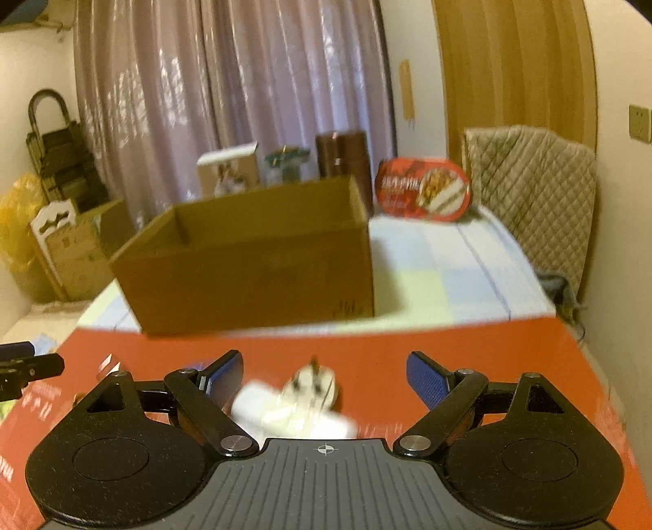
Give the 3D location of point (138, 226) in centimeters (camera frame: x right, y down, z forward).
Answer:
(-121.7, -36.4, 168.6)

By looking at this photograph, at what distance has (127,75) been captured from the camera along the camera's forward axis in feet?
3.796

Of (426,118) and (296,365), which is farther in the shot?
(426,118)

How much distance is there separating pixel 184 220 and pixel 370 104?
3.879 feet

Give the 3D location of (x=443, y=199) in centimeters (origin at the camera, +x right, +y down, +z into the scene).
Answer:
(23.4, -16.6, 56.5)

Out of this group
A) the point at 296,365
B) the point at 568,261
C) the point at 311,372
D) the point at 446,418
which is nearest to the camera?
the point at 446,418

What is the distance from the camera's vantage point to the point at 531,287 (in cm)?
37.5

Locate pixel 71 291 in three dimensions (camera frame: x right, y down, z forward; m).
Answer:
(-1.202, 0.043, 1.063)

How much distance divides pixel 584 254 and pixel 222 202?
92.1 centimetres

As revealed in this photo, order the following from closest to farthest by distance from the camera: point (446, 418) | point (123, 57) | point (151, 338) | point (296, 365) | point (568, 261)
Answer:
1. point (446, 418)
2. point (296, 365)
3. point (151, 338)
4. point (568, 261)
5. point (123, 57)

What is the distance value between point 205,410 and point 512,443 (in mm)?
74

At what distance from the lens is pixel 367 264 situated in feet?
1.075

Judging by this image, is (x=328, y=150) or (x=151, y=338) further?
(x=328, y=150)

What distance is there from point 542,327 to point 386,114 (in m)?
1.297

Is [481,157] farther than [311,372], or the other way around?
[481,157]

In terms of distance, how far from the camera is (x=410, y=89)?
0.842m

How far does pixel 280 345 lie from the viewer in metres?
0.357

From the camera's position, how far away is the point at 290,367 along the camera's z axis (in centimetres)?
32.3

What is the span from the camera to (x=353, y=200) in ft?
1.417

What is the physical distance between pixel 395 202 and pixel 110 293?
0.634 metres

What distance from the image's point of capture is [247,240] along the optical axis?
30.8cm

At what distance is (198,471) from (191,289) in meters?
0.329

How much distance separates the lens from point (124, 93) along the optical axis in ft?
4.003
